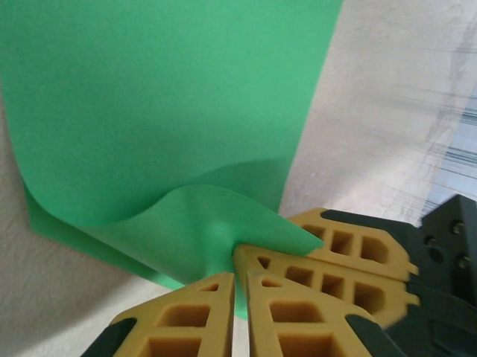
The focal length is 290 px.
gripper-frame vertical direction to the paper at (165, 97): Up
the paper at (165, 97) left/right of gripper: Left
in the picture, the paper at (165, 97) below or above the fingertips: Above
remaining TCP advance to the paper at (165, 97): 9 mm
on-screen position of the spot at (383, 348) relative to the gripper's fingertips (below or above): Below
